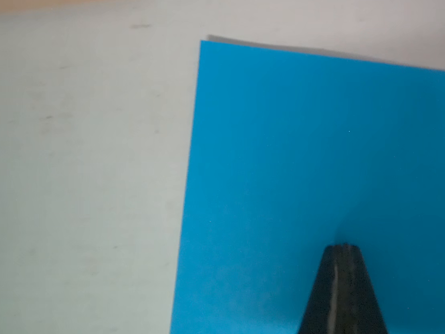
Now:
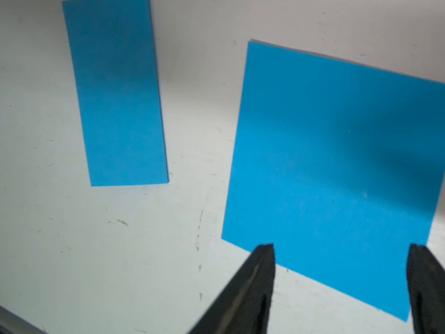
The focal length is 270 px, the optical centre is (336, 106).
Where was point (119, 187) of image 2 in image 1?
out of view
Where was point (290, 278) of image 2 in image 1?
out of view
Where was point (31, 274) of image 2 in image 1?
out of view
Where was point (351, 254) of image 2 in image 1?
out of view
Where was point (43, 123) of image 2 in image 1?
out of view
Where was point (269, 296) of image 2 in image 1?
moved
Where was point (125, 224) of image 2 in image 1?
out of view
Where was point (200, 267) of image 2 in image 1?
out of view
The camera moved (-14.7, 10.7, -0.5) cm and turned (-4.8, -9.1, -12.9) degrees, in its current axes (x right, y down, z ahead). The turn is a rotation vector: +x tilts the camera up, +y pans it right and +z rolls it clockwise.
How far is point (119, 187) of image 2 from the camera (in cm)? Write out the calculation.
Match in image 1: out of view, so can't triangulate
Depth by eye ≈ 19.3 cm
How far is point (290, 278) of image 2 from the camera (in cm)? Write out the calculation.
Match in image 1: out of view, so can't triangulate
Depth by eye ≈ 16.1 cm
